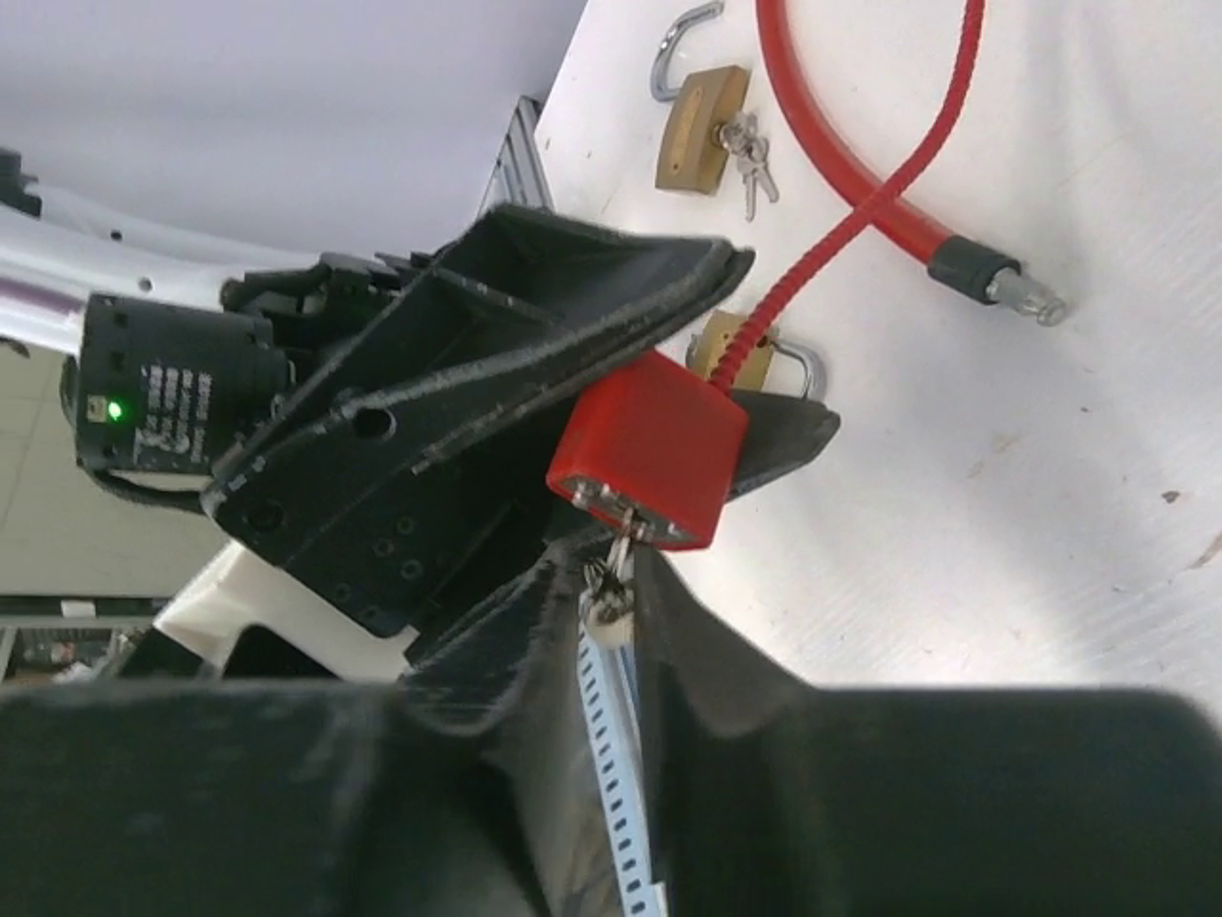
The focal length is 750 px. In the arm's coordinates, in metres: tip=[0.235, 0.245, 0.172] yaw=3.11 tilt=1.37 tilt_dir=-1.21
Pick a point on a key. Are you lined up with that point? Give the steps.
Key: at (615, 562)
Spot straight below the gripper: (1071, 584)
Error right in the picture ≈ 0.007 m, ignoring height (the point only appears left of the landing spot because of the viewpoint)
Error up in the picture ≈ -0.003 m
Picture right, in the arm's axes = (cos(yaw), sin(yaw)) = (cos(3.11), sin(3.11)) = (-1.000, 0.032)
Picture up, in the arm's axes = (-sin(yaw), cos(yaw)) = (-0.032, -1.000)
Move = error right × picture right + error up × picture up = 0.007 × (-1.000, 0.032) + (-0.003) × (-0.032, -1.000) = (-0.007, 0.003) m
Target = tip + move = (0.235, 0.245) + (-0.007, 0.003) = (0.228, 0.248) m
Length of the move = √((-0.007)² + 0.003²) = 0.008 m
Lined up (within 0.02 m)? 0.008 < 0.02, so yes
